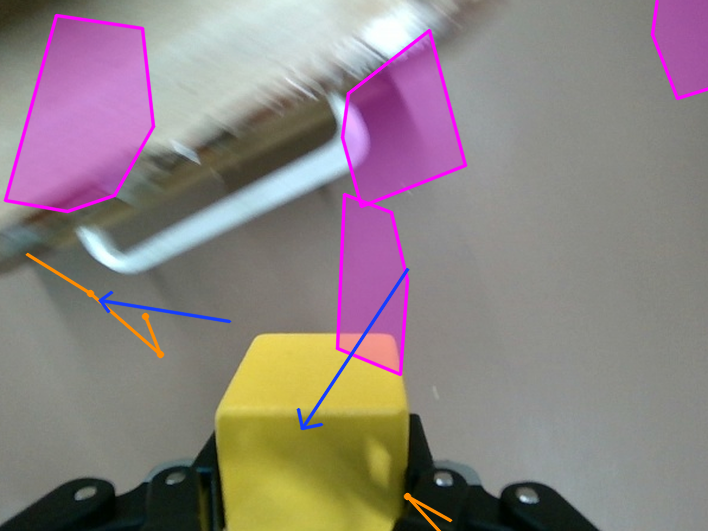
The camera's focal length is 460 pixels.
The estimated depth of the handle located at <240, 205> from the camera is 0.262 m.
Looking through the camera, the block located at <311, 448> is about 0.117 m away.
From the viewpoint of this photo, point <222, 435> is 0.117 m away.
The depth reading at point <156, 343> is 0.418 m.
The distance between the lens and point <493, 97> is 0.392 m.
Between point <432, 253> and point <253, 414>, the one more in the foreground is point <253, 414>.
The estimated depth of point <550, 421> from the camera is 0.428 m.
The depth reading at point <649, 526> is 0.441 m.
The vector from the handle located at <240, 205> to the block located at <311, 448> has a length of 0.175 m.
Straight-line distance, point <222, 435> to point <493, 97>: 0.366 m.
